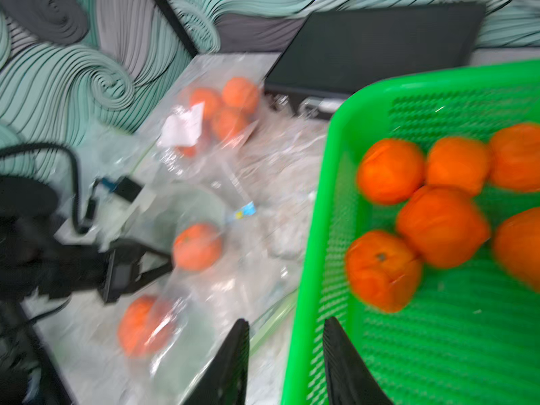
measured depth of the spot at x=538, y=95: 7.9 inches.
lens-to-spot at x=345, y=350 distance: 2.9 inches.
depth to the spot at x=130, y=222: 13.0 inches.
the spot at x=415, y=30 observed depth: 13.2 inches.
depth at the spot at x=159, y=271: 14.0 inches.
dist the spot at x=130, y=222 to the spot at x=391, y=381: 14.2 inches.
